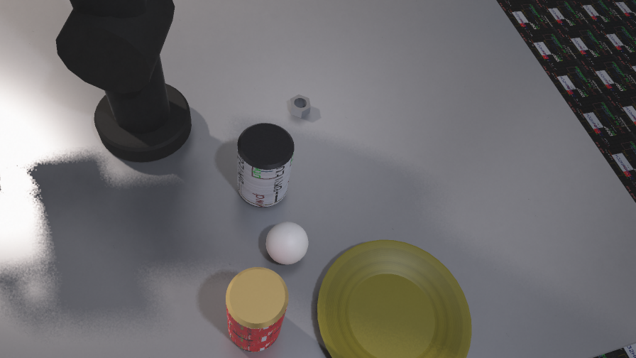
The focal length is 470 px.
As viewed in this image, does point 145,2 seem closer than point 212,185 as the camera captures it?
Yes

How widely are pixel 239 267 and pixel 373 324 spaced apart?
19.3 centimetres

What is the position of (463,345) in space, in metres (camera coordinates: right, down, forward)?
(0.186, 0.213, 0.603)

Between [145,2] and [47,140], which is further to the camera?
[47,140]

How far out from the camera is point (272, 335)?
1.754ft

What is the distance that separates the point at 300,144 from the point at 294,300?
0.253 metres

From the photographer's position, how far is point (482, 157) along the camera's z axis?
2.599 ft

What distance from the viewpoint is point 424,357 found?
60.0 cm

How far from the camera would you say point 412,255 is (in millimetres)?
661

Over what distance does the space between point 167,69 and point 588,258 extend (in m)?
0.736

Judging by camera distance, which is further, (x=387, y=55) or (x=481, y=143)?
(x=387, y=55)

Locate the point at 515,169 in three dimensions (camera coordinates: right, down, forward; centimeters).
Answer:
(33.1, -1.6, 78.9)

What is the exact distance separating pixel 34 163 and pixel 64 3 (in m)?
0.340

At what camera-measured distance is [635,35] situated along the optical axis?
2.143 metres

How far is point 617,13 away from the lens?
2.216 meters

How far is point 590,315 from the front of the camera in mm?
670

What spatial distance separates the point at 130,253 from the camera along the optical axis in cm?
62.3

